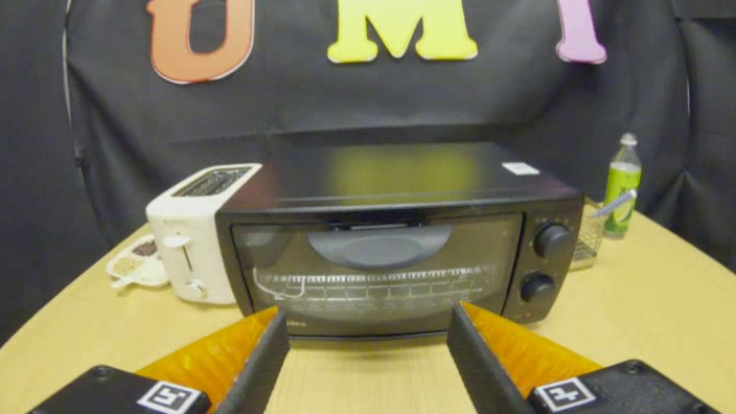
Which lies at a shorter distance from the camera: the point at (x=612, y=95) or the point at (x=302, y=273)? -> the point at (x=302, y=273)
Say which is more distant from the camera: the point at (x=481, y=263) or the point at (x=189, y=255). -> the point at (x=189, y=255)
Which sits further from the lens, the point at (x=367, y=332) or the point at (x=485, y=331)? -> the point at (x=367, y=332)
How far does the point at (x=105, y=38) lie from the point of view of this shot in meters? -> 0.616 meters
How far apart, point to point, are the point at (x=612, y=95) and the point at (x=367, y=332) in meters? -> 0.888 meters
